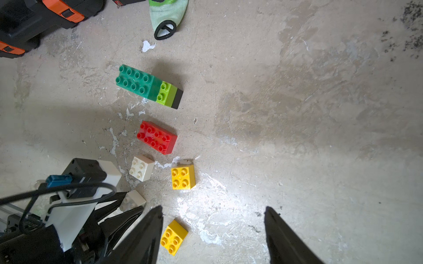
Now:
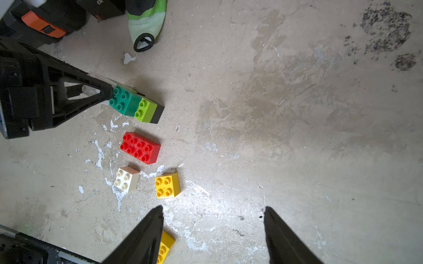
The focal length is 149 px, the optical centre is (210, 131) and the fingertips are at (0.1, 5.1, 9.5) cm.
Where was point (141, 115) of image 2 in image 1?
[163, 99]
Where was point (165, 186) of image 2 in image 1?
[181, 177]
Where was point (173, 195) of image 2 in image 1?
[189, 187]
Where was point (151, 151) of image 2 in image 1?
[168, 141]
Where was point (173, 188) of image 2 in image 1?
[189, 180]
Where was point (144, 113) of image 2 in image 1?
[166, 96]
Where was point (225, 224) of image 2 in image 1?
[241, 219]
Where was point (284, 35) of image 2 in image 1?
[315, 27]
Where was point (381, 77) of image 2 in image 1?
[420, 76]
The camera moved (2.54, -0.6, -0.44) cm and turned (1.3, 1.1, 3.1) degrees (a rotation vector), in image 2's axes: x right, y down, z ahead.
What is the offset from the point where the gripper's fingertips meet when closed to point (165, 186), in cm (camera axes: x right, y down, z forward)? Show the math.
Match in image 1: (181, 177)
Lens distortion: small
With the camera's turn undone = (181, 177) rotated by (-1.3, -1.1, -3.1) degrees = (180, 183)
Parallax in x = 180 - 165 = 15 px
Pixels from centre = 180 - 210 = -30 px
Depth = (focal length · move right - pixels from centre · move ahead) / parallax = (149 · 2.54 - (-30) · (-0.44)) / 15 = (378.46 - 13.2) / 15 = 365.26 / 15 = 24.4 cm
Right of the camera ≈ -7.3 cm
Down from the camera ≈ 8.4 cm
Offset = (right, down, depth) - fingertips = (-7.3, 8.4, 24.4) - (0.1, 5.1, 9.5) = (-7.4, 3.3, 14.9) cm
Would the fingertips close on that exact spot? no
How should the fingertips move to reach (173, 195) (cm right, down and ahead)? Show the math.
Match in image 1: (189, 187)
Lens distortion: small
With the camera's turn undone = (189, 187) rotated by (-1.3, -1.1, -3.1) degrees = (189, 192)
Parallax in x = 189 - 173 = 16 px
Pixels from centre = 189 - 210 = -21 px
Depth = (focal length · move right - pixels from centre · move ahead) / parallax = (149 · 2.54 - (-21) · (-0.44)) / 16 = (378.46 - 9.24) / 16 = 369.22 / 16 = 23.1 cm
Right of the camera ≈ -5.7 cm
Down from the camera ≈ 9.4 cm
Offset = (right, down, depth) - fingertips = (-5.7, 9.4, 23.1) - (0.1, 5.1, 9.5) = (-5.8, 4.3, 13.6) cm
Would the fingertips close on that exact spot? no
